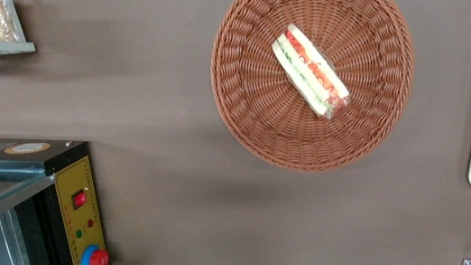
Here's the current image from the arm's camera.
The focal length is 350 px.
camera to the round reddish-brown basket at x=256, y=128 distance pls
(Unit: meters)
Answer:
0.570 m
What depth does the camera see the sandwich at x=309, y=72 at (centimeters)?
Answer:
46.9 cm
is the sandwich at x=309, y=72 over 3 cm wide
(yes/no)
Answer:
yes
